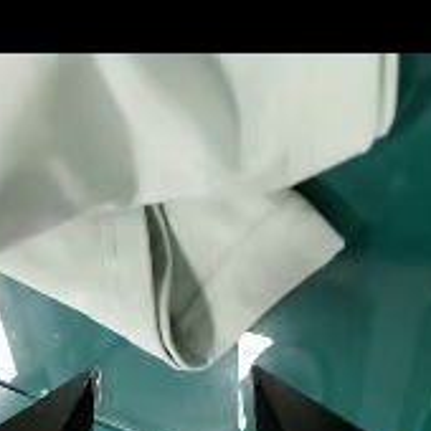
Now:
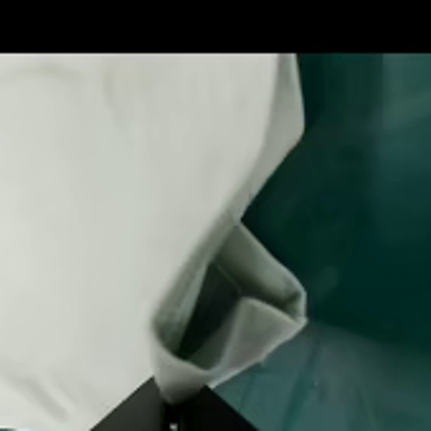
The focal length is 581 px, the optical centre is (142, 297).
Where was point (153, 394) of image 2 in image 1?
on the gripper
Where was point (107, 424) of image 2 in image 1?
on the gripper
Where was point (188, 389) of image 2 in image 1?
on the gripper
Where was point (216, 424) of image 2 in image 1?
on the gripper
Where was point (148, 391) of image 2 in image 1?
on the gripper
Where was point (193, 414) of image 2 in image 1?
on the gripper
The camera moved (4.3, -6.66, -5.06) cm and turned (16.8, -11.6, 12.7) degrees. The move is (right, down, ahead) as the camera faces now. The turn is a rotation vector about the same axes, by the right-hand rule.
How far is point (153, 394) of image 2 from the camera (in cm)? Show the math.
Same point in image 1: it moves with the camera, so can't triangulate
Depth ~ 14.5 cm
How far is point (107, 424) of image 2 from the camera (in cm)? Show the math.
Same point in image 1: it moves with the camera, so can't triangulate
Depth ~ 12.7 cm
